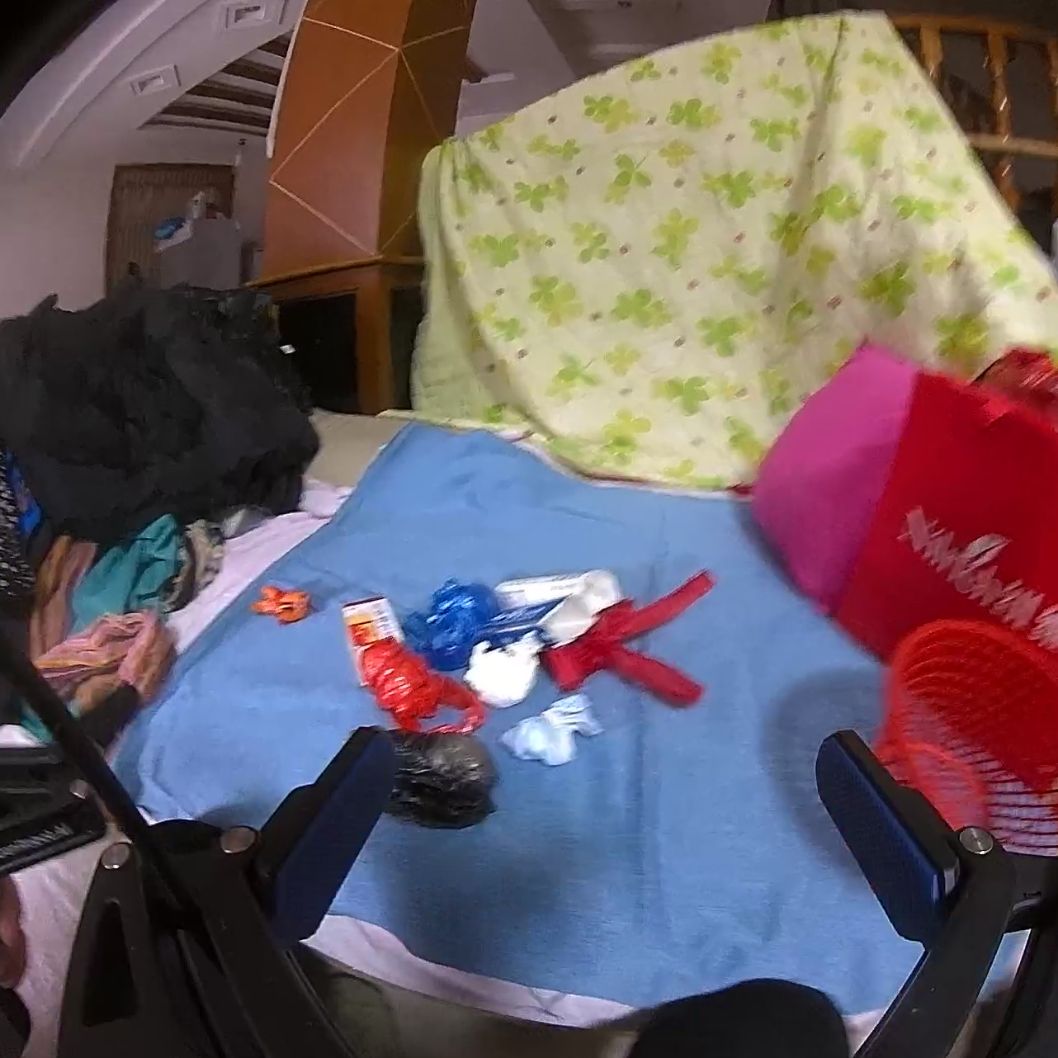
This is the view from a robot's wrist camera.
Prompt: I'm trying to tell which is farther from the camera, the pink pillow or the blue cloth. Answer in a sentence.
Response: Given the pink pillow and the blue cloth, the farther one from the lens is the pink pillow.

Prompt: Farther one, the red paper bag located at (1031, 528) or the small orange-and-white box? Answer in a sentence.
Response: Ranking the red paper bag located at (1031, 528) and the small orange-and-white box by depth, the farther comes out as the small orange-and-white box.

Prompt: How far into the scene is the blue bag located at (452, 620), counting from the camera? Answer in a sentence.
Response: The blue bag located at (452, 620) lies at roughly 19.0 inches from the camera.

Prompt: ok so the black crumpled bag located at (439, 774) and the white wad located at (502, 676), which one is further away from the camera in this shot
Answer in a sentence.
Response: Between the white wad located at (502, 676) and the black crumpled bag located at (439, 774), the one that lies farther from the camera is the white wad.

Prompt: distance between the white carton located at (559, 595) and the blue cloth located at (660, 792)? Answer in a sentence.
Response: The distance separating the white carton and the blue cloth is roughly 8.4 inches.

